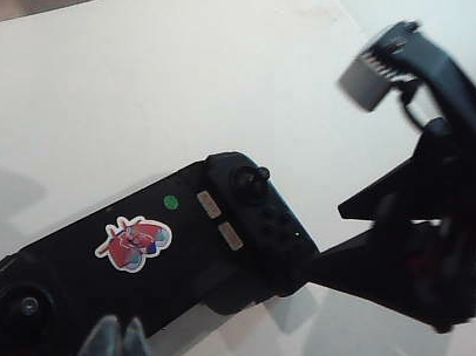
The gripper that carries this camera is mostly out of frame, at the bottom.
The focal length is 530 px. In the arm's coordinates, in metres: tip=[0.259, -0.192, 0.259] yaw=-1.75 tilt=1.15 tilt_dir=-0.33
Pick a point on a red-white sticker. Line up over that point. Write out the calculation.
Red-white sticker: at (135, 242)
Spot straight below the gripper: below the picture
Error right in the picture ≈ 0.056 m
Error up in the picture ≈ 0.112 m
Picture right, in the arm's axes = (cos(yaw), sin(yaw)) = (cos(-1.75), sin(-1.75)) = (-0.178, -0.984)
Picture up, in the arm's axes = (-sin(yaw), cos(yaw)) = (0.984, -0.178)
Move = error right × picture right + error up × picture up = 0.056 × (-0.178, -0.984) + 0.112 × (0.984, -0.178) = (0.100, -0.075) m
New position = tip + move = (0.259, -0.192) + (0.100, -0.075) = (0.359, -0.267) m
Distance to move = √(0.100² + (-0.075)²) = 0.125 m
Lined up to begin with (within 0.02 m)? 0.125 ≥ 0.02, so no
